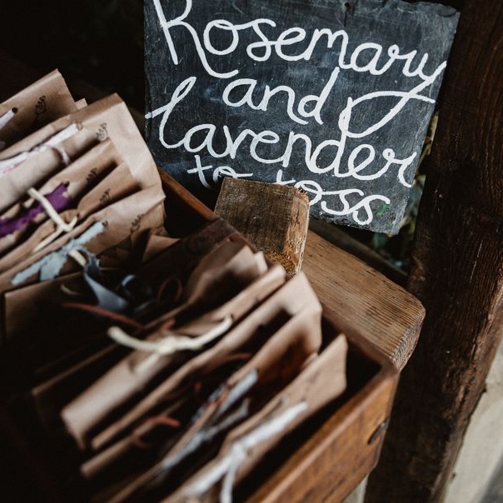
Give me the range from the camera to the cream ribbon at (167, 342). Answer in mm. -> About 425 millimetres.
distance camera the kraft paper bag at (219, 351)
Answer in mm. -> About 441 millimetres.
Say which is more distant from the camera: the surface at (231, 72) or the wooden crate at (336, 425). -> The surface at (231, 72).
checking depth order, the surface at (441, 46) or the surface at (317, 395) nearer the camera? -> The surface at (317, 395).
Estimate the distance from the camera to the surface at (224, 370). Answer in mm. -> About 446 millimetres.
